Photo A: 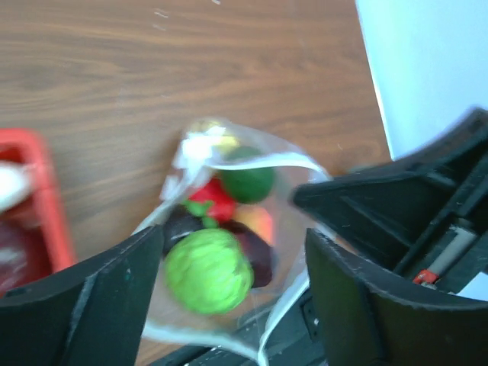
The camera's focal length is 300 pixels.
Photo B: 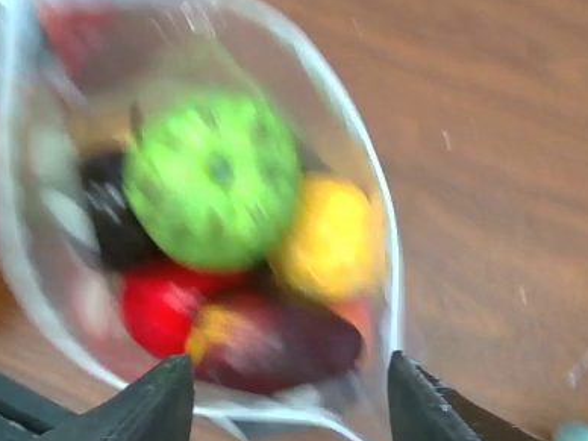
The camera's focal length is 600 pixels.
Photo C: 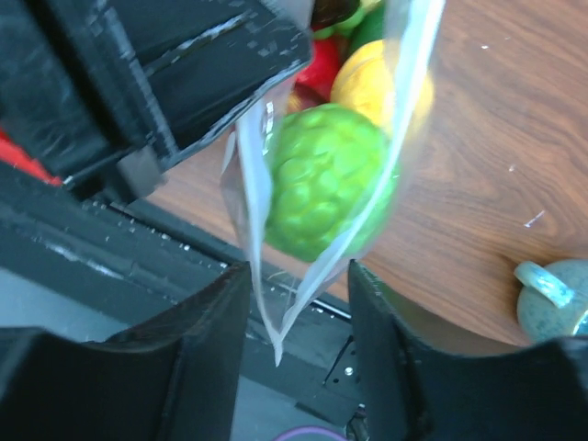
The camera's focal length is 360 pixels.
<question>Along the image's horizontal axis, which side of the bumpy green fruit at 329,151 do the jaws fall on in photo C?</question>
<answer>Left.</answer>
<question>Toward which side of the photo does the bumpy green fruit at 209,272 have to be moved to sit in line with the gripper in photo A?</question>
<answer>Right.</answer>
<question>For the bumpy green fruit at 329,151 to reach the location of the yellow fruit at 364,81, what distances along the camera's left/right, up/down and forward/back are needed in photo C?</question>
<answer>0.022 m to the right, 0.047 m up, 0.045 m forward.</answer>
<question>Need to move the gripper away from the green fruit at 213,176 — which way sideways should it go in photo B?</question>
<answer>Right.</answer>
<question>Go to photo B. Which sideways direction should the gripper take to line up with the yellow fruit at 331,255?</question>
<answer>Right.</answer>
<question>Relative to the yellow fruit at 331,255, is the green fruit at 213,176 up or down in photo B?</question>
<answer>Up.</answer>
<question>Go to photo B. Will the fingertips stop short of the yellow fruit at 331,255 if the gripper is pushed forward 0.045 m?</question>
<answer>Yep.</answer>
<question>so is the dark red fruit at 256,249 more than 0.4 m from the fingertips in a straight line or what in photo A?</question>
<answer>Nope.</answer>
